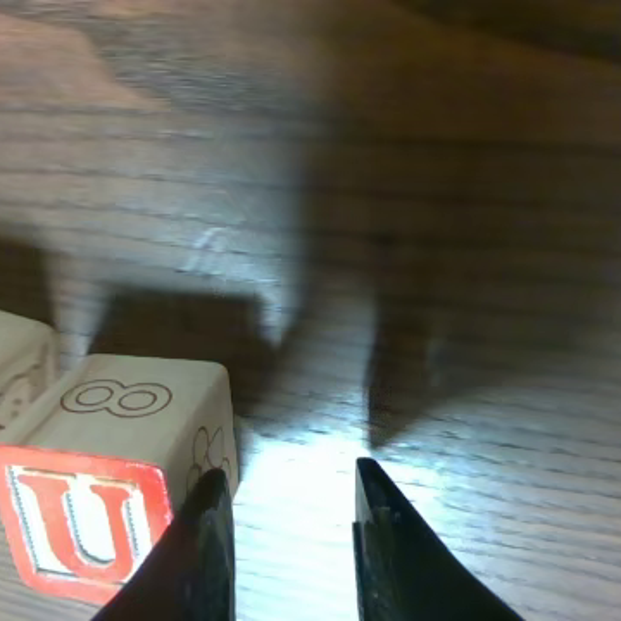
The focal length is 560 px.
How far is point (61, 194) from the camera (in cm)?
9.9
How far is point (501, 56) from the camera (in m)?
0.08
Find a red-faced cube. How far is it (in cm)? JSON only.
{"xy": [99, 463], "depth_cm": 8.0}
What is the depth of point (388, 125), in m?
0.08
